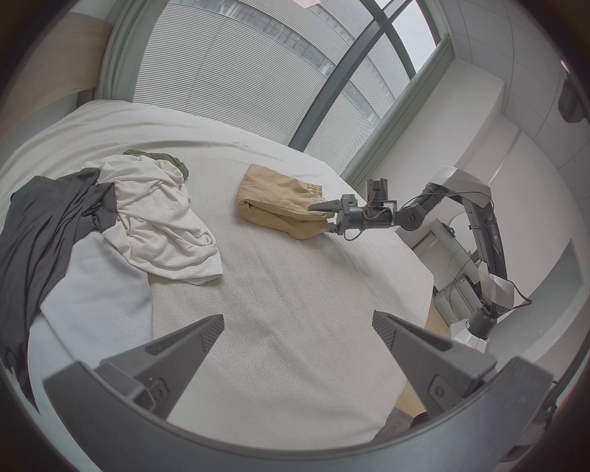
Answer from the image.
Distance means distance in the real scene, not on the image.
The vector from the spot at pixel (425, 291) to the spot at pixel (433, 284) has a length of 28.0 centimeters.
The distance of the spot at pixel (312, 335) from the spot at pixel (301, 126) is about 154.4 centimeters.
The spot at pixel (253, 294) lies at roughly 22.2 centimeters from the camera.
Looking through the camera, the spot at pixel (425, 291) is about 59.9 centimeters away.
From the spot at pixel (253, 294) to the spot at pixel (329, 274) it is 18.4 centimeters.
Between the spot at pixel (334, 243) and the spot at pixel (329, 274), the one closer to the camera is the spot at pixel (329, 274).
